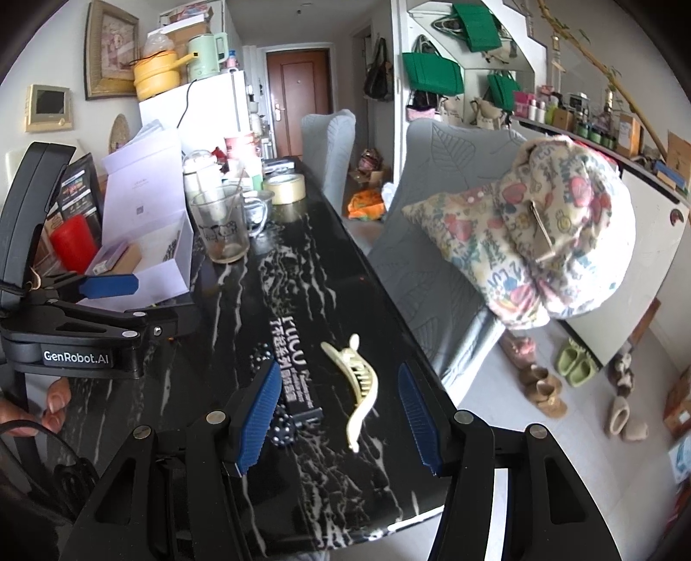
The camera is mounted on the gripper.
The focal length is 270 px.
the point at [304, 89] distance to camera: 298.3 centimetres
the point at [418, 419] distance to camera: 8.2 centimetres
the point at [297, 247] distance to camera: 42.7 centimetres
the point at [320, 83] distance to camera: 295.9 centimetres
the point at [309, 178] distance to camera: 79.0 centimetres
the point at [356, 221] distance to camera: 211.1 centimetres
